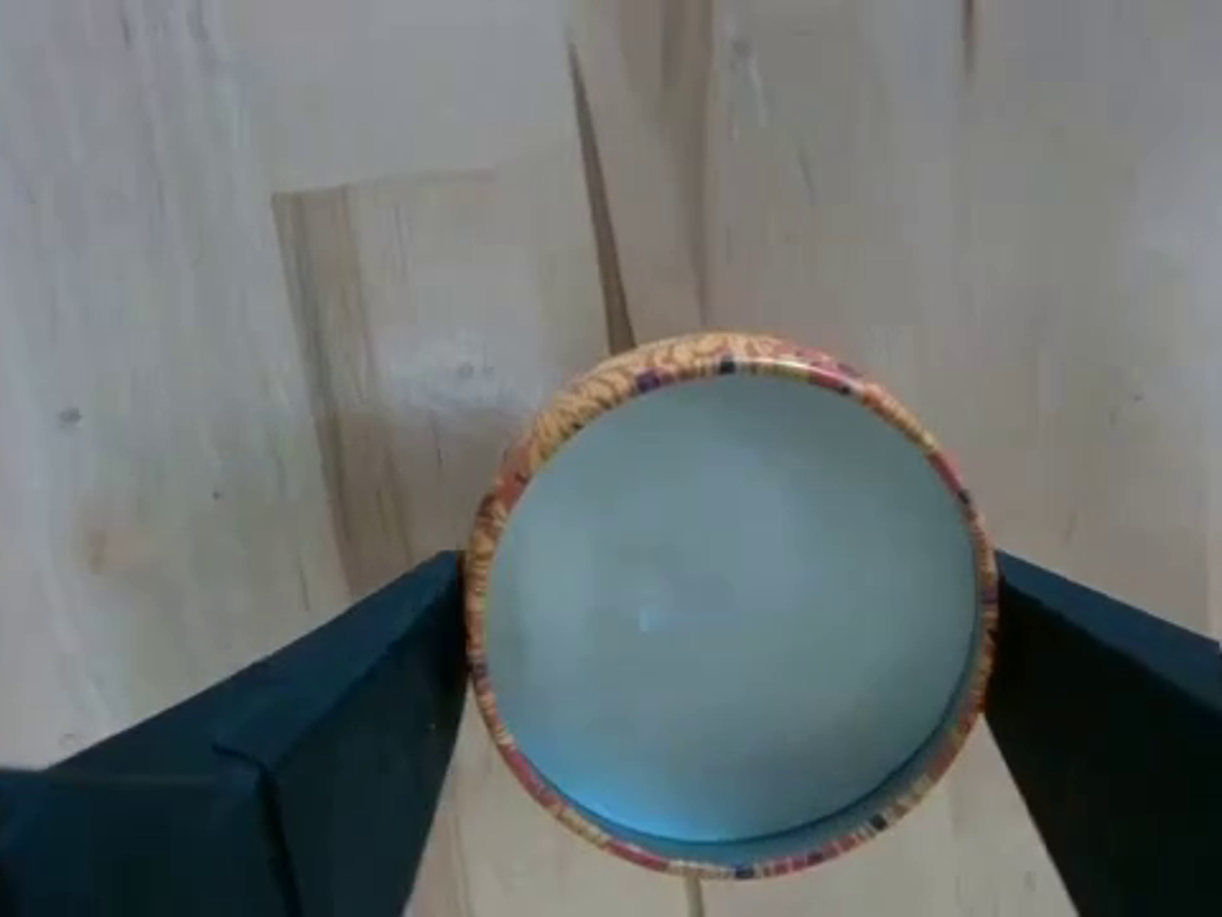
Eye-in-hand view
Estimate how far from the lens the small round patterned bowl is.
3.8 inches from the camera.
Hey, how wide's the small round patterned bowl?
Best guess: 2.4 inches.
